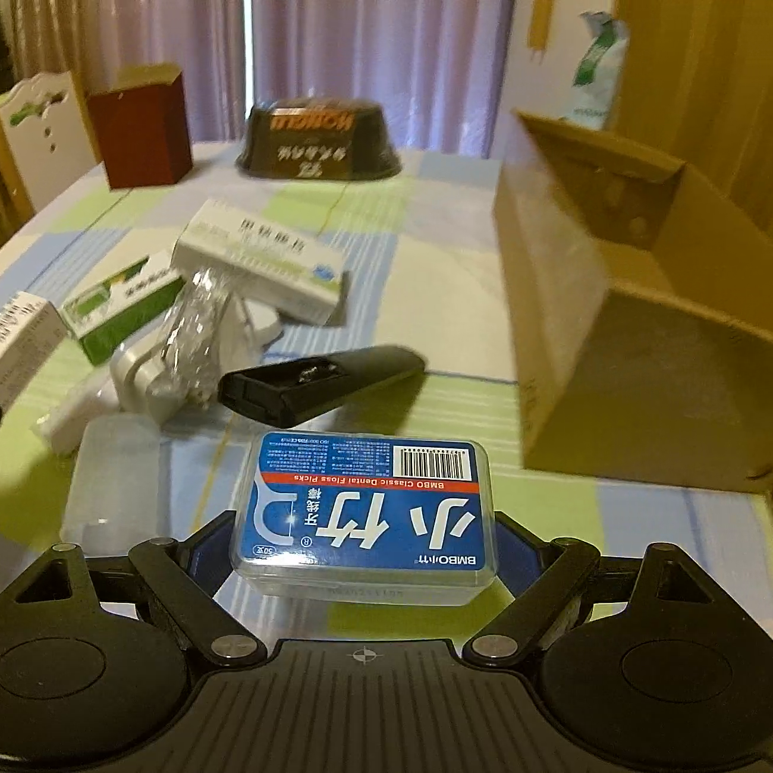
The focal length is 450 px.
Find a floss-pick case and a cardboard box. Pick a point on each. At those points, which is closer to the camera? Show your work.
Floss-pick case: pixel (365, 512), depth ≈ 12.1 cm
Cardboard box: pixel (633, 333), depth ≈ 15.9 cm
Comparison: 12.1 < 15.9
Closer: floss-pick case
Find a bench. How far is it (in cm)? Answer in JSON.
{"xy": [413, 250], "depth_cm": 38.2}
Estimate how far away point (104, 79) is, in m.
1.051
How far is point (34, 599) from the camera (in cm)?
6.1
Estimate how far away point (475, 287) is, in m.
0.352
